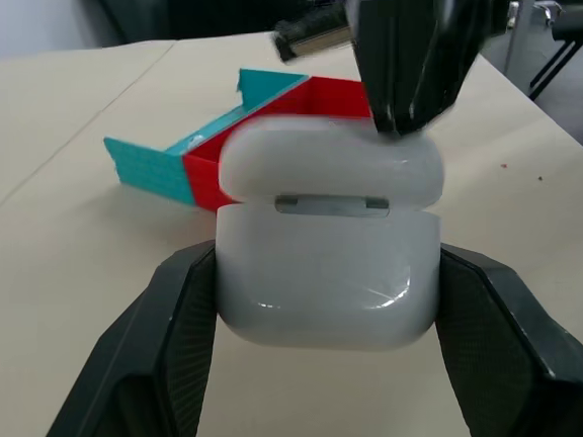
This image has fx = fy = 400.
Looking through the camera, point (350, 257) is about 8.4 cm away.
Measured point to point, point (488, 166) and the white case located at (327, 277) are 26.3 cm apart.
The depth at the white case located at (327, 277) is 8.3 cm.
